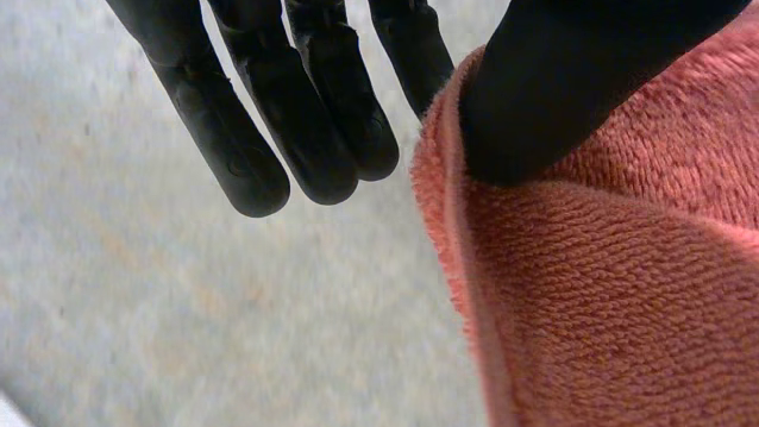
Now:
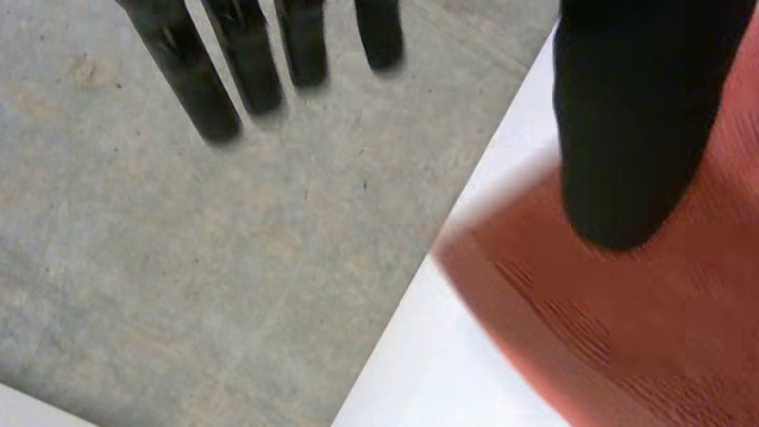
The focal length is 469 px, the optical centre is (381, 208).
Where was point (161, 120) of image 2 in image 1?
[291, 338]
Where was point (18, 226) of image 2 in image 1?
[166, 387]
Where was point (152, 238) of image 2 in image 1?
[255, 424]
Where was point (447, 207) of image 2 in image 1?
out of view
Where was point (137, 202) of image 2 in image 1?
[254, 393]
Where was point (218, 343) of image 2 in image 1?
out of view
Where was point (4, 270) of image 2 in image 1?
[142, 418]
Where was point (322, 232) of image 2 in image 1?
out of view
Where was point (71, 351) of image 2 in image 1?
out of view
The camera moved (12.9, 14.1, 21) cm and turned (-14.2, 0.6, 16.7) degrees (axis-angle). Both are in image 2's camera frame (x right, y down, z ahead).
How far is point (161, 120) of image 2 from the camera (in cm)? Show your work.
Match in image 1: (291, 338)
Lens distortion: small
Without the rotation = (291, 338) rotated by (14.2, -0.6, -16.7) degrees = (313, 240)
Disparity in x = 313 - 161 = 152 px
Pixels from centre = 313 - 381 = -68 px
Depth = (focal length × move right - pixels from centre × move ahead) / disparity = (469 × 12.9 - (-68) × 21) / 152 = (6050.1 - (-1428)) / 152 = 7478.1 / 152 = 49.2 cm
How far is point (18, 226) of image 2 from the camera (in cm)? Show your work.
Match in image 1: (166, 387)
Lens distortion: small
Without the rotation = (166, 387) rotated by (14.2, -0.6, -16.7) degrees = (216, 315)
Disparity in x = 216 - 18 = 198 px
Pixels from centre = 216 - 381 = -165 px
Depth = (focal length × move right - pixels from centre × move ahead) / disparity = (469 × 12.9 - (-165) × 21) / 198 = (6050.1 - (-3465)) / 198 = 9515.1 / 198 = 48.1 cm
